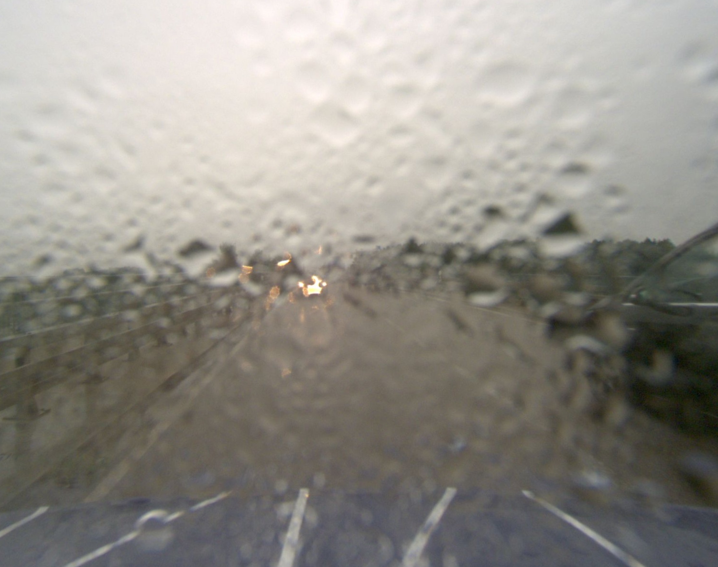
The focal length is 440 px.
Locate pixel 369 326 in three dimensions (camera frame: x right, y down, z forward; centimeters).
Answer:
(23, 110, 1148)

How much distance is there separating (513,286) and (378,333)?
9471mm

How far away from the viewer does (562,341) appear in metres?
9.17

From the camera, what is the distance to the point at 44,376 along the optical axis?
392cm

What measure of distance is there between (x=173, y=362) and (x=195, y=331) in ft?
11.2

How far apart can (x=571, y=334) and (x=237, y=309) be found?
10807 millimetres

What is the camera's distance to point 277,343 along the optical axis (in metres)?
9.51

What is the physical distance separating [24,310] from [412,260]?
6207cm

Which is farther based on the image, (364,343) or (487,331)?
(487,331)

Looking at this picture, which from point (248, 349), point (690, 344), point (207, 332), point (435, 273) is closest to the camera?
point (690, 344)

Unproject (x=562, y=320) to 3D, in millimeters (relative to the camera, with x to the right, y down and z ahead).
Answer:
(5004, 901, 11638)

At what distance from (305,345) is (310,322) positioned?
3.37 meters

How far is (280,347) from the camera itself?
909cm

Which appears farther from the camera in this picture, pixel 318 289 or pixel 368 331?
pixel 318 289

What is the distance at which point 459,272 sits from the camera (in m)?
24.1

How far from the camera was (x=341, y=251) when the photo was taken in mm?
65260

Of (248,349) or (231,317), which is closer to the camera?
(248,349)

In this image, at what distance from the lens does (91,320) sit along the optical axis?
1009cm

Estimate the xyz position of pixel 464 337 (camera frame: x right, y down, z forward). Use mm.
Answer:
(2165, 1128, 9537)

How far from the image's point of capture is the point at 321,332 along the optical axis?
34.5 feet

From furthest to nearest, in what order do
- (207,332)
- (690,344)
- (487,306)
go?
1. (487,306)
2. (207,332)
3. (690,344)

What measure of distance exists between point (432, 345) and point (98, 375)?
5.93 m

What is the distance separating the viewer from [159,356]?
7.69m
